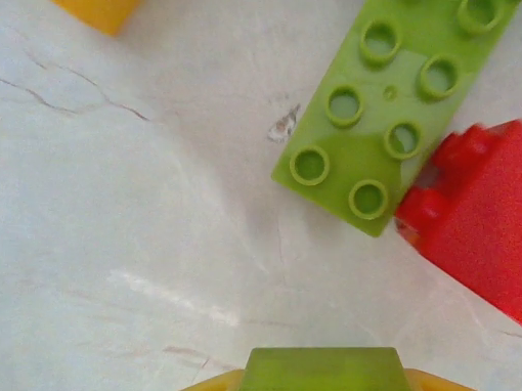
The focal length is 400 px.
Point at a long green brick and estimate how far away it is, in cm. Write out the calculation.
Location: (404, 96)
Opposite edges: (338, 51), (451, 117)
Size in the image = √((451 - 338)² + (117 - 51)²) = 131 px
True size ≈ 3.1 cm
Distance from the camera = focal length × true size / size in the image = 400 × 3.1 / 131 = 9.5 cm
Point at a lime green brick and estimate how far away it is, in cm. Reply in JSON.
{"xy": [324, 388], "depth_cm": 7.3}
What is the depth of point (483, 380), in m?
0.115
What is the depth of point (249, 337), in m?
0.116
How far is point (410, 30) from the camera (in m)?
0.091
